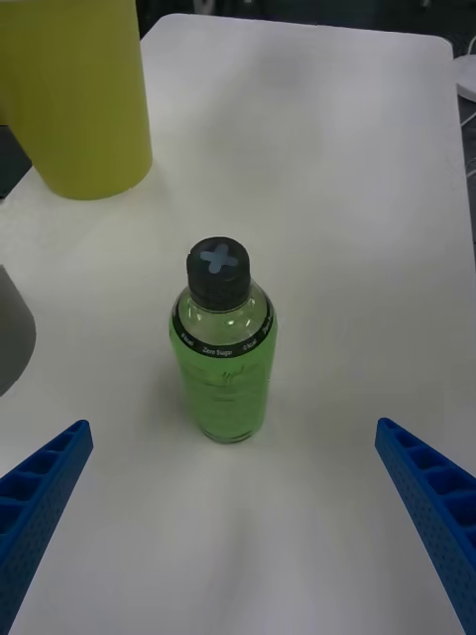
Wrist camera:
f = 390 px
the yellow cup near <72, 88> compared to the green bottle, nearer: green bottle
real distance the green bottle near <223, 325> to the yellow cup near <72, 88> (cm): 34.9
